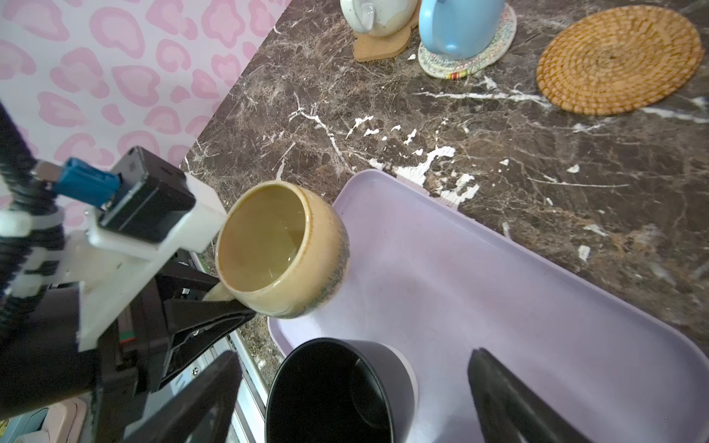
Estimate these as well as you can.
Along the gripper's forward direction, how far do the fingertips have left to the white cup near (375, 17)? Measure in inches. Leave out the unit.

13

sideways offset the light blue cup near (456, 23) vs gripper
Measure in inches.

4 to the right

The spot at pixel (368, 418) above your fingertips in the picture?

No.

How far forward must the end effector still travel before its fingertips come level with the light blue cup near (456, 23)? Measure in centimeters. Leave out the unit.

23

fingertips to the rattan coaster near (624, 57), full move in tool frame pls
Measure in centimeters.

24 to the right, 11 up and 19 forward

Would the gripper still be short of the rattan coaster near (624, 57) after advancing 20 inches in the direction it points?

No.

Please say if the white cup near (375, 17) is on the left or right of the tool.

right

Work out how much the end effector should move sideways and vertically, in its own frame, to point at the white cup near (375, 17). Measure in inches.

1 to the right and 6 up

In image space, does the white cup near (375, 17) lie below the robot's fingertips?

No.

